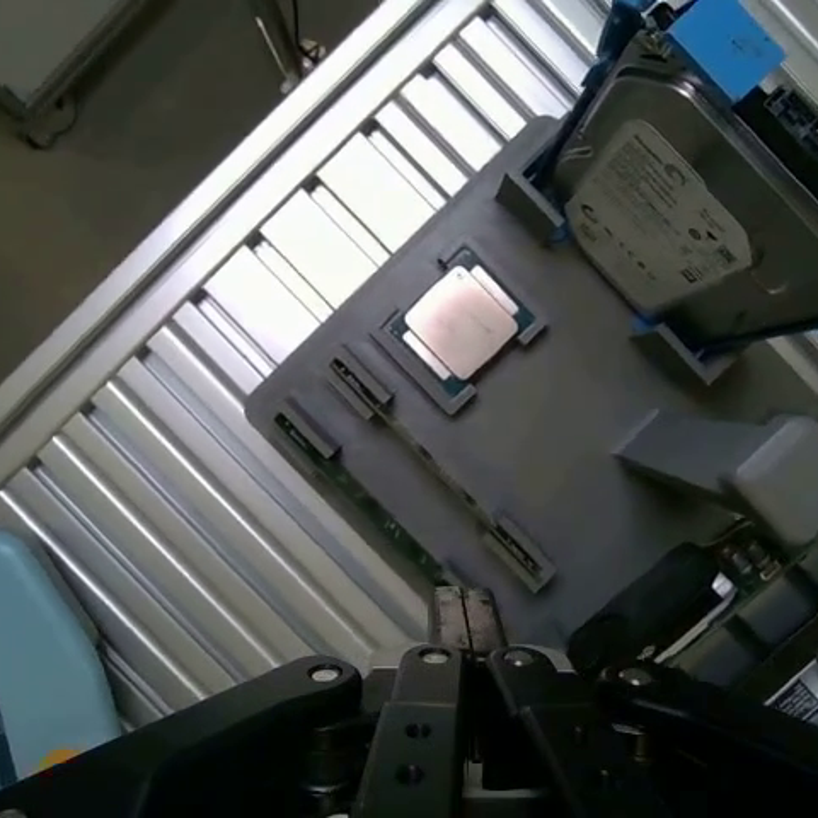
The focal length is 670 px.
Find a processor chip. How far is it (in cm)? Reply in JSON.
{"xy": [462, 319], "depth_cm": 30.9}
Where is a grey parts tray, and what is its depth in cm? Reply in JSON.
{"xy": [493, 464], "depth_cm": 32.4}
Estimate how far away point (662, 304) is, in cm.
28.6
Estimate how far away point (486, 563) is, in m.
0.326
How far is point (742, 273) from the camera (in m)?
0.219
